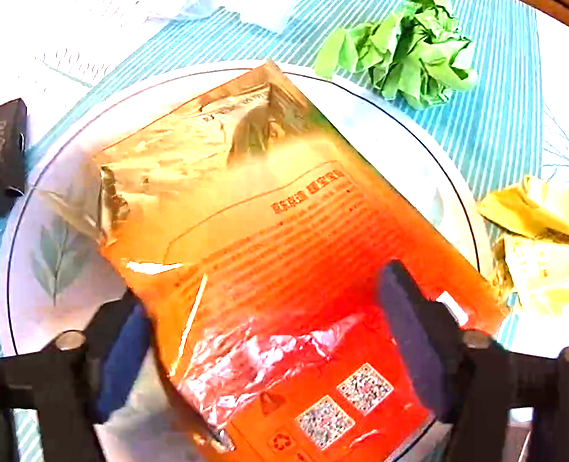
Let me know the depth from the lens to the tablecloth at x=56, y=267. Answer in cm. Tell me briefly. Roughly 12.6 cm.
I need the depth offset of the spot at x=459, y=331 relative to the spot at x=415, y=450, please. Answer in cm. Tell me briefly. -2.4 cm, approximately.
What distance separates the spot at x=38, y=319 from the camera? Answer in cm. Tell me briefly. Close to 11.7 cm.
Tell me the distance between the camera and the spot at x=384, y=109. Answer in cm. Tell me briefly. Roughly 16.5 cm.
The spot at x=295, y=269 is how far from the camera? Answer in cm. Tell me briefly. Roughly 10.8 cm.
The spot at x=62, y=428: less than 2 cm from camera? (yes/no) no
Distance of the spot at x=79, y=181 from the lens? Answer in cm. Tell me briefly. Maybe 14.2 cm.
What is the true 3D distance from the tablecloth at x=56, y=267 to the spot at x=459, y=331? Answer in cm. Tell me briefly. They're about 13.9 cm apart.
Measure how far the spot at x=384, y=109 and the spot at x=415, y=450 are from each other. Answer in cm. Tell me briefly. That's roughly 14.7 cm.
